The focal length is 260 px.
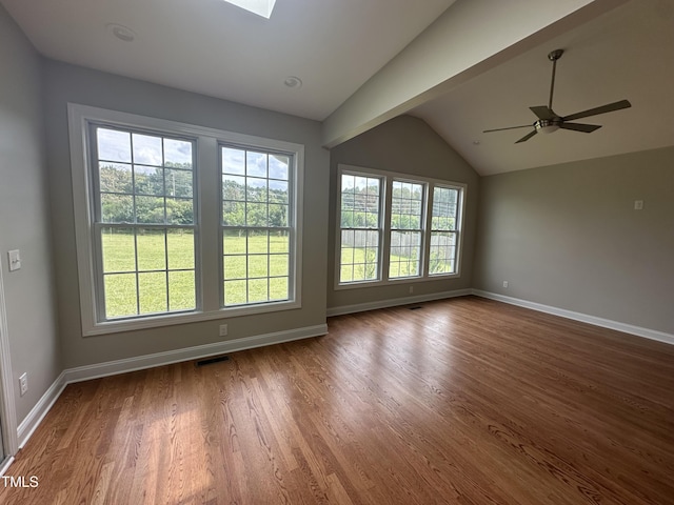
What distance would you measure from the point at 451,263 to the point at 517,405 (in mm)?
3748

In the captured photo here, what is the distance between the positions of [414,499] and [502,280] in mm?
5002

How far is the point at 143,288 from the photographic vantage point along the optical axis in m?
2.54

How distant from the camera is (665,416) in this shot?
209 cm

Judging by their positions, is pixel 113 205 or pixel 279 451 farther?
pixel 113 205

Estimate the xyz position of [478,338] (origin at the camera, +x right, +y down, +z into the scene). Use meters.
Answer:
(1.89, 1.15, 3.52)

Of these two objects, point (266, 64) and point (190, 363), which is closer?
point (266, 64)

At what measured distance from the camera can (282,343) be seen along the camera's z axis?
3.20 meters

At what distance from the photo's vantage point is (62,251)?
2.19 metres

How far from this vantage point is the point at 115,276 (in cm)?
243

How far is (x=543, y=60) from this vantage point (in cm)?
283

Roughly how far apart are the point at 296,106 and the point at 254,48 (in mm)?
828

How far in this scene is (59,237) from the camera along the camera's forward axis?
216cm

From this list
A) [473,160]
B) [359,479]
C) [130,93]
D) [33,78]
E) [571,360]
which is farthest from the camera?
[473,160]

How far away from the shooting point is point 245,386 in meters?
2.31

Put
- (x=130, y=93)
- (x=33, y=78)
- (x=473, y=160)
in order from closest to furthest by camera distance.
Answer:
(x=33, y=78) → (x=130, y=93) → (x=473, y=160)

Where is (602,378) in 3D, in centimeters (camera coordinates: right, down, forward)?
(265, 125, 263)

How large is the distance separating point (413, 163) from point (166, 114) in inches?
147

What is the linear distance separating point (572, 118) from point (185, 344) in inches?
169

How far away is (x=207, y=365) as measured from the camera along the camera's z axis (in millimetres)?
2637

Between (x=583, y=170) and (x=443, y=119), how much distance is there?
2.37m

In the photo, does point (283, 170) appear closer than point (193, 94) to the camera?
No

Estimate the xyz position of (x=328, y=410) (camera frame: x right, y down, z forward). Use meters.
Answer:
(-0.07, 1.23, 2.05)
